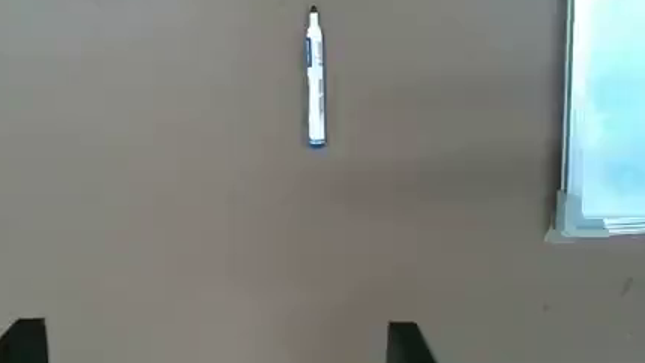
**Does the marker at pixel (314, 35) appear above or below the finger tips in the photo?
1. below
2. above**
2

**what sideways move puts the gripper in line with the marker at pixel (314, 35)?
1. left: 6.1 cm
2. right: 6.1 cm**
2

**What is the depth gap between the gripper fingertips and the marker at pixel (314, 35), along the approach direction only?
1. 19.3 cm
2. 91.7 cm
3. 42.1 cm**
3

